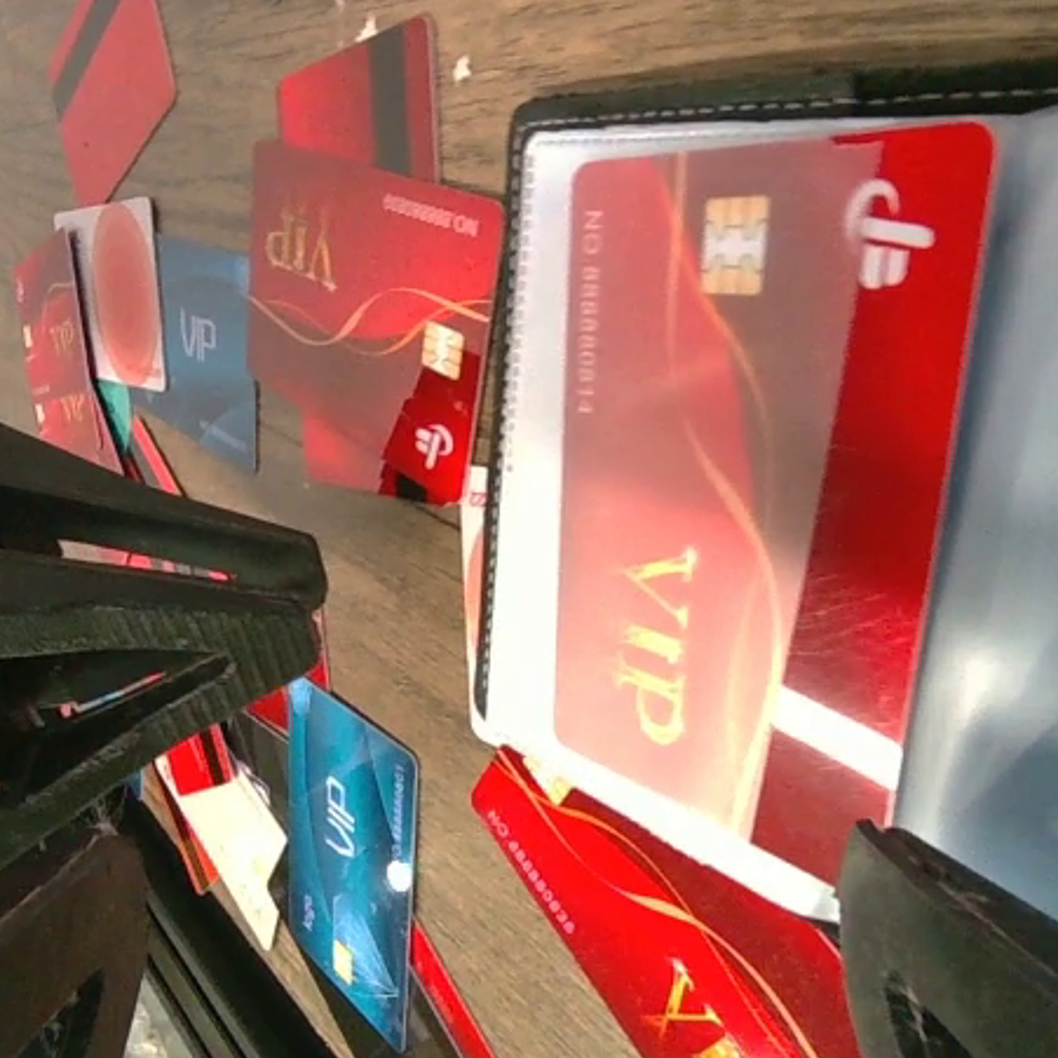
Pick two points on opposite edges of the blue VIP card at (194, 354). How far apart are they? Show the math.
Real size ≈ 5.3 cm
Endpoints: (194, 242), (194, 439)
Apparent size = 439 - 242 = 197 px
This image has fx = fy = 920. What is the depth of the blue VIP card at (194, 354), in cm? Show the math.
Distance from the camera = focal length * real size / apparent size = 920 * 5.3 / 197 = 24.8 cm
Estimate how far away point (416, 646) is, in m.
0.19
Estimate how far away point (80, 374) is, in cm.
31.3
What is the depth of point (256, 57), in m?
0.20
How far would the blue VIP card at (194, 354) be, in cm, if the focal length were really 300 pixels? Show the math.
Distance from the camera = focal length * real size / apparent size = 300 * 5.3 / 197 = 8.1 cm
